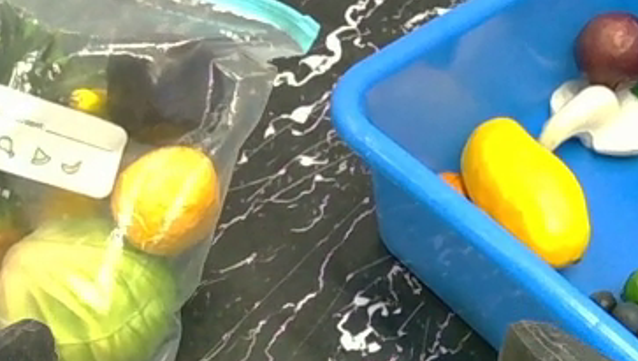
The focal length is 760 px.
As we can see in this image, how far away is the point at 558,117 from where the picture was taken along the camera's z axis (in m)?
0.543

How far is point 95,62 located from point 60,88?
0.022m

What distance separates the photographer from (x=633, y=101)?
0.568 m

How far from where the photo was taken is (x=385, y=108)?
1.493ft

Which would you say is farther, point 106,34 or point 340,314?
point 340,314

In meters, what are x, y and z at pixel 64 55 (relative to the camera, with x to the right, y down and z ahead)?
(-0.127, -0.061, 0.385)

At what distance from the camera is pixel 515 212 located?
0.471 meters

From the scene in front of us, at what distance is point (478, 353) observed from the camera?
460mm

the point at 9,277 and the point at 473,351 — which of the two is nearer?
the point at 9,277

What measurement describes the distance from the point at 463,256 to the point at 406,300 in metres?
0.084

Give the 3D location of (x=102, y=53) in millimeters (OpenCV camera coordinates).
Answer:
(-109, -63, 389)

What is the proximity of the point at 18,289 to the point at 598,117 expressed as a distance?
15.64 inches

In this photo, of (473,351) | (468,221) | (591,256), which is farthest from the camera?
(591,256)

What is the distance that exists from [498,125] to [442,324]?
0.458ft

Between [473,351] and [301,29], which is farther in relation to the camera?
[473,351]

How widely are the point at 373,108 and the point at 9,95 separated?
19.4 cm

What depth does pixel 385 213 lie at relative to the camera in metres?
0.471

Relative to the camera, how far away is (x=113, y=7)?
0.396 meters

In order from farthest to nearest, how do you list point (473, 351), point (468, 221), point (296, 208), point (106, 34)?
point (296, 208) → point (473, 351) → point (106, 34) → point (468, 221)

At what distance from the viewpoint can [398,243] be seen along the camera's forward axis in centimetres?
48.3

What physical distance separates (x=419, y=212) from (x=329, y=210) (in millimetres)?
114

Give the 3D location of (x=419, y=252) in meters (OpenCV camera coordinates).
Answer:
(0.061, 0.044, 0.461)

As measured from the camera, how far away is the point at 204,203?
0.407 meters
